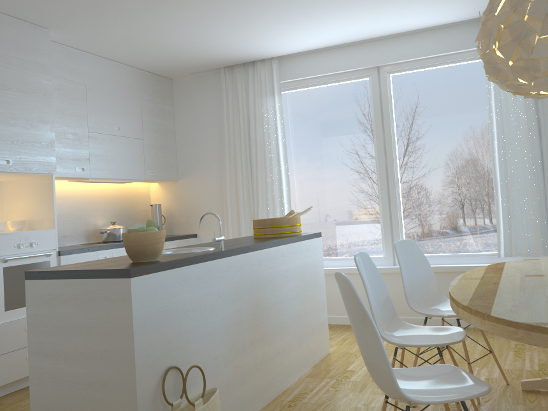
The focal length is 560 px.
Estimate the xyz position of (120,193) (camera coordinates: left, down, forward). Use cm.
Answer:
(163, -13, 597)

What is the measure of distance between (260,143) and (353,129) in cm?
96

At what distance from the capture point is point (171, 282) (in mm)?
2605

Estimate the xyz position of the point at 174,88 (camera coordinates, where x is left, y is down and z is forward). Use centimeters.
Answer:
(113, -132, 629)

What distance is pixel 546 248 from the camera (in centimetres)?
469

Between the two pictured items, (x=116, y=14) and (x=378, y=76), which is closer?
(x=116, y=14)

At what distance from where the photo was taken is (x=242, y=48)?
528cm

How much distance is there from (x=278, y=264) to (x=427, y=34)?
9.20 ft

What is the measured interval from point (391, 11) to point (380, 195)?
174cm

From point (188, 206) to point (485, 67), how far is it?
13.3ft

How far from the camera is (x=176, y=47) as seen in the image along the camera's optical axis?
16.8ft

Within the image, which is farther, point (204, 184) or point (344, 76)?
point (204, 184)

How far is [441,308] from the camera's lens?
3642 mm

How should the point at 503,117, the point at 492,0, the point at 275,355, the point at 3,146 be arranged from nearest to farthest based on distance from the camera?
the point at 492,0
the point at 275,355
the point at 3,146
the point at 503,117

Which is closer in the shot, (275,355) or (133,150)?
(275,355)

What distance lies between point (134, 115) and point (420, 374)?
13.8ft

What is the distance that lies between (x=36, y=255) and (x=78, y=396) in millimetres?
1964

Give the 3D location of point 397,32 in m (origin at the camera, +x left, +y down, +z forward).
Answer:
(-1.15, -1.60, 5.15)

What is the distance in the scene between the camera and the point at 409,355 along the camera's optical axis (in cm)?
428

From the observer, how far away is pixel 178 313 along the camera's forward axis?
264 centimetres

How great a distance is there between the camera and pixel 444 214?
5.23 metres

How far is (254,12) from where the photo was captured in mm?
4344

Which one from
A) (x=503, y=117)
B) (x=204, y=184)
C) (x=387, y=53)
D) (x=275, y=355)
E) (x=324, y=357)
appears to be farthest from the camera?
(x=204, y=184)
